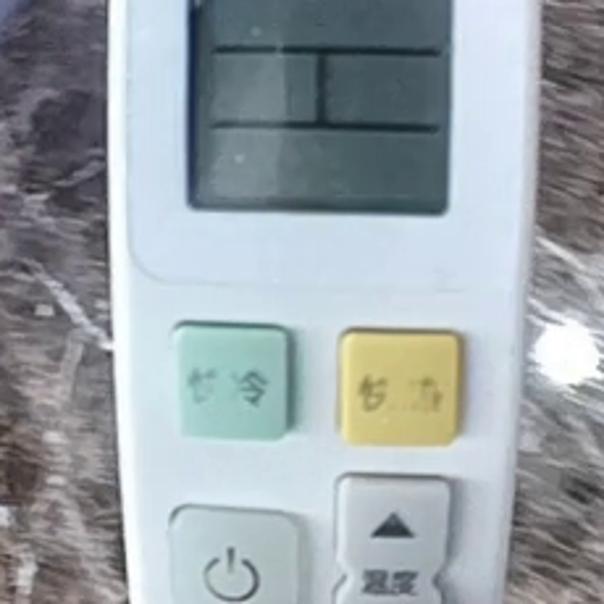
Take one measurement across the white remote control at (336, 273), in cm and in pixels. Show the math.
True size ≈ 3.3 cm
Opposite edges: (114, 273), (526, 273)
Size in pixels = 526 − 114 = 412 px
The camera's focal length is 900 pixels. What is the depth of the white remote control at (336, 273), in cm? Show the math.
Distance = focal length × true size ÷ size in pixels = 900 × 3.3 ÷ 412 = 7.2 cm
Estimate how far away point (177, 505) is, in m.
0.07
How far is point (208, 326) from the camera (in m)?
0.07
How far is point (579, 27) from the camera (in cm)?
36.4
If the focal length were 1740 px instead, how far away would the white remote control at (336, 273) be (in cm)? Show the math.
Distance = focal length × true size ÷ size in pixels = 1740 × 3.3 ÷ 412 = 13.9 cm
